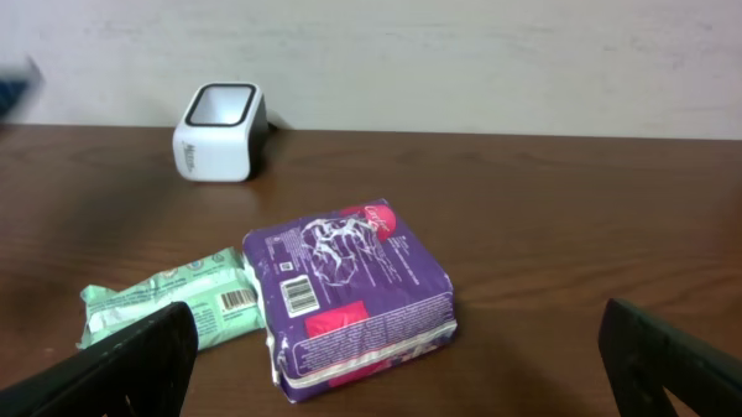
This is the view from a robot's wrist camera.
If this photo were mirrored left-to-right, would the green packet at (210, 282) then appear to the right of the purple pack?
yes
Coming at the green packet at (210, 282) from the side opposite the gripper: is that from the left or right in the image?
left
